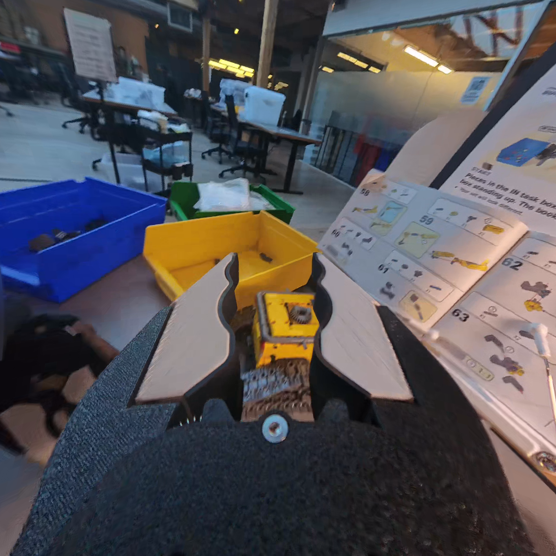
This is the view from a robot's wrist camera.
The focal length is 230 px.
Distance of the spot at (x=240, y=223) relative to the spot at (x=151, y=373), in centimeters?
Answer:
approx. 52.2 cm
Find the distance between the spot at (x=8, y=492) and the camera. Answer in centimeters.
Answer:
approx. 20.8 cm
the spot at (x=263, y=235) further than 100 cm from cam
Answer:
nope
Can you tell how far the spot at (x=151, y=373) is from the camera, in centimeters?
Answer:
approx. 6.7 cm
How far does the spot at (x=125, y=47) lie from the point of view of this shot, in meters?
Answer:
approx. 4.840 m
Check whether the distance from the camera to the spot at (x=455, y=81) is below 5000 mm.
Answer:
yep
